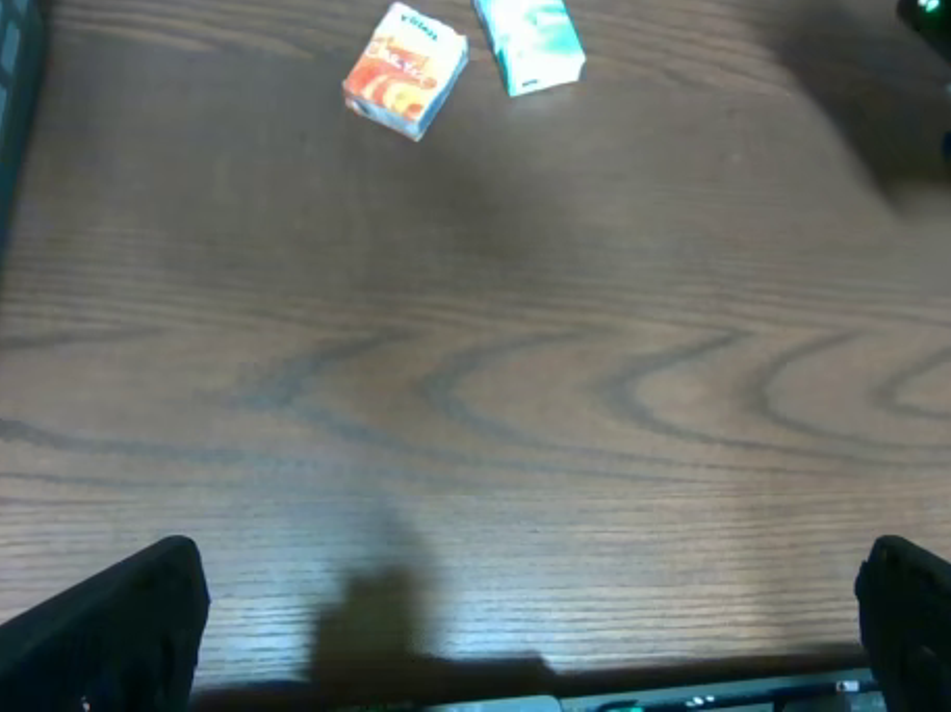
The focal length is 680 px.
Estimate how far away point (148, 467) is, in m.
0.370
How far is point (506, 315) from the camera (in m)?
0.425
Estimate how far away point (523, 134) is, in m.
0.452
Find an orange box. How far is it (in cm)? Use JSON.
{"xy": [417, 55], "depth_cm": 42.0}
